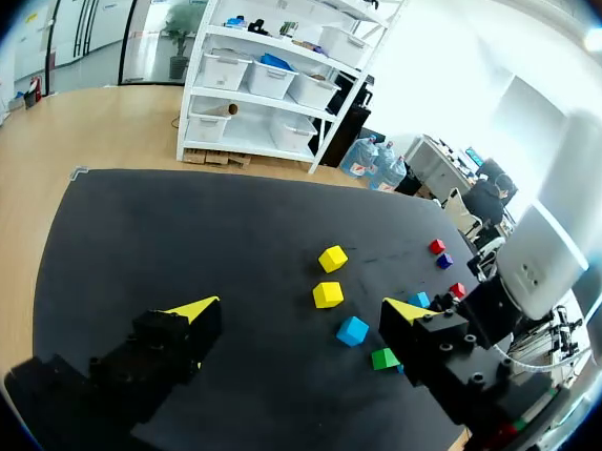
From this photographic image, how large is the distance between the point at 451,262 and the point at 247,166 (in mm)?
1487

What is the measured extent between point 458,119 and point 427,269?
2902 mm

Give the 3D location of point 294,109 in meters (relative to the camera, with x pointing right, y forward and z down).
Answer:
(-0.042, 1.358, -0.784)

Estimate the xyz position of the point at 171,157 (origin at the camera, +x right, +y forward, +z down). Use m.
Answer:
(-0.935, 1.349, -0.489)

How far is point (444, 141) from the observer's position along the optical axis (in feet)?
7.849

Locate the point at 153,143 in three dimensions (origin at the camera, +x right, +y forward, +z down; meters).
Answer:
(-1.140, 1.351, -0.628)

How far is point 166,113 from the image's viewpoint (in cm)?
164.9

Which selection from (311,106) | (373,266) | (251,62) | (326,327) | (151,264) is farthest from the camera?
(311,106)

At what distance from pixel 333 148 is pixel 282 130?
0.572 meters

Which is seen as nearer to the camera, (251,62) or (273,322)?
(273,322)

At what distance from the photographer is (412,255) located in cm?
49.0

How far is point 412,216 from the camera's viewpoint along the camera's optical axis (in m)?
0.625

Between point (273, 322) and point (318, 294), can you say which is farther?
point (318, 294)

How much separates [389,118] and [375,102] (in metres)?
0.282

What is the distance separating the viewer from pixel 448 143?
241.7cm

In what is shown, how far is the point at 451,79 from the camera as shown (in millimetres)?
1727

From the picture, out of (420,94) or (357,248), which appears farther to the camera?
(420,94)

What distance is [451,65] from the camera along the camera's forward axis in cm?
159.0

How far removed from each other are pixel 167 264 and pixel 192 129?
1347 millimetres

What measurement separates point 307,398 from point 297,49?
1526mm

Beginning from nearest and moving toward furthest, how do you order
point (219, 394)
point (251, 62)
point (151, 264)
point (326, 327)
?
1. point (219, 394)
2. point (151, 264)
3. point (326, 327)
4. point (251, 62)

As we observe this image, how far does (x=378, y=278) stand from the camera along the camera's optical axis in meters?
0.398

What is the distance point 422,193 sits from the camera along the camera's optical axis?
2629 millimetres
